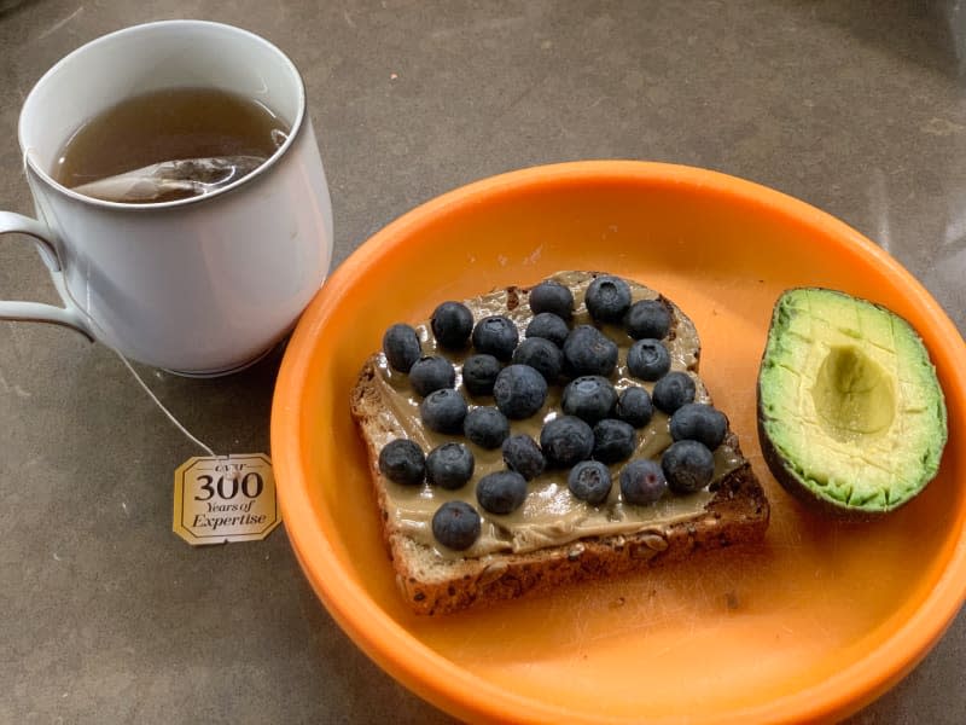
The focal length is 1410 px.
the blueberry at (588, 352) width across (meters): 0.015
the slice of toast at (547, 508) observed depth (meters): 0.391
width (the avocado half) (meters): 0.052
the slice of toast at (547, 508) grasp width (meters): 0.108
